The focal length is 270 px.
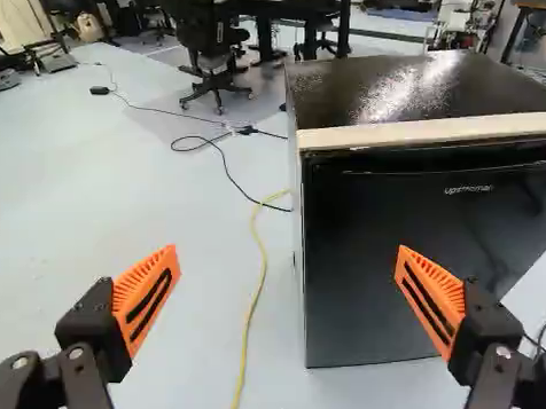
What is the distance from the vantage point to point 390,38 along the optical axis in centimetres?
410.6

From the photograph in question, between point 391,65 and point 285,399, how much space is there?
92.2cm

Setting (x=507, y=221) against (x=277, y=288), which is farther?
(x=277, y=288)

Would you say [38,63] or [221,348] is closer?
[221,348]

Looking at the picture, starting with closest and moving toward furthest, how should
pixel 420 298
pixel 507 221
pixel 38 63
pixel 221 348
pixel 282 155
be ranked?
1. pixel 420 298
2. pixel 507 221
3. pixel 221 348
4. pixel 282 155
5. pixel 38 63

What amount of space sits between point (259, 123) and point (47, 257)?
1.506 meters

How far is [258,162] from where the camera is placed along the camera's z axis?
1.709 metres

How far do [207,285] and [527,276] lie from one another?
126.0 centimetres

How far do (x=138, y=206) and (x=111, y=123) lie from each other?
1248 millimetres

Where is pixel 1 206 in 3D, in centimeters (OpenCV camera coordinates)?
(-155.4, 1.2, 162.4)

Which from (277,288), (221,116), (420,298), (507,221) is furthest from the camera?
(221,116)

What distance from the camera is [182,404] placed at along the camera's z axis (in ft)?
2.709

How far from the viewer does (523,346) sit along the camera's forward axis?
0.850 metres

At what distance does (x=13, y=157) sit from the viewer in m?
2.057

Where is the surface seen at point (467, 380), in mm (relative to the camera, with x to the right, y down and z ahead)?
(82, 75, 112)

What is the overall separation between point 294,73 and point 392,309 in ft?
1.863

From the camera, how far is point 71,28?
5012 mm

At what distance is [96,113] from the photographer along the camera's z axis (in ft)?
8.219

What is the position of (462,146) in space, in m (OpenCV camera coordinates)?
(0.250, -0.077, 0.343)

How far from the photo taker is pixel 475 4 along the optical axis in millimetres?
2385

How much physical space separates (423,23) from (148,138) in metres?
5.279

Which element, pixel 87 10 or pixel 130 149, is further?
pixel 87 10

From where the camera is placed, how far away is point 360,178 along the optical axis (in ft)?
1.168
